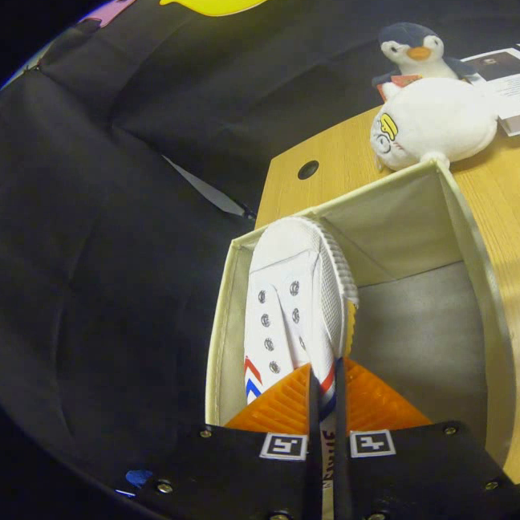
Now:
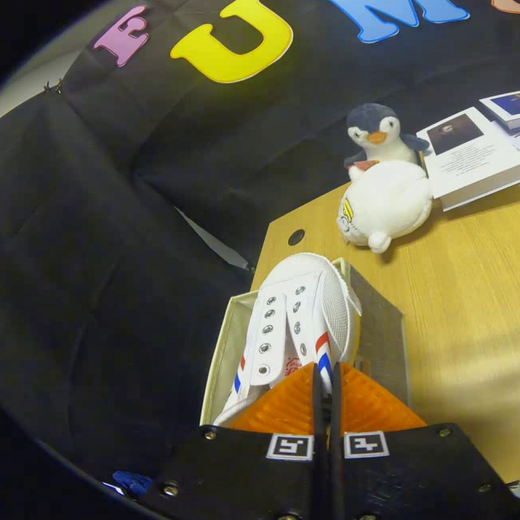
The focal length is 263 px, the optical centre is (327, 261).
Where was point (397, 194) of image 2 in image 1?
[455, 109]
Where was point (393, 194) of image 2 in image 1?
[451, 109]
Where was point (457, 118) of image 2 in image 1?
[498, 54]
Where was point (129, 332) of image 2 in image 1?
[114, 305]
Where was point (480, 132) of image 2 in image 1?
out of view
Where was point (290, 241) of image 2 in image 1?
[301, 175]
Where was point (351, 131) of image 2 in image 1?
[386, 45]
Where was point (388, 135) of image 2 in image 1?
[433, 52]
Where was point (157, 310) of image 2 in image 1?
[145, 274]
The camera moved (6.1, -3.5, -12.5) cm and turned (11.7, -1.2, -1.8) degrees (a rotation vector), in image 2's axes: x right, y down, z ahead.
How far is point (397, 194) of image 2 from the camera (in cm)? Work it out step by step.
Match in image 1: (455, 109)
Lens distortion: too large to triangulate
Depth by eye ≈ 40.9 cm
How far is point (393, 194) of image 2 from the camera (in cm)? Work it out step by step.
Match in image 1: (451, 109)
Lens distortion: too large to triangulate
Depth by eye ≈ 41.0 cm
